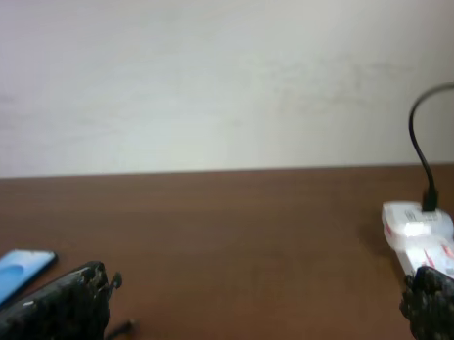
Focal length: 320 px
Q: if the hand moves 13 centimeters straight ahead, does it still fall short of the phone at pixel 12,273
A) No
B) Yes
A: B
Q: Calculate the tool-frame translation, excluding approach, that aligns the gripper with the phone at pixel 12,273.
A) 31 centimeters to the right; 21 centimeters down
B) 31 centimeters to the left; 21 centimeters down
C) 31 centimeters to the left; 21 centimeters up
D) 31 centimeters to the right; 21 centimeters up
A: B
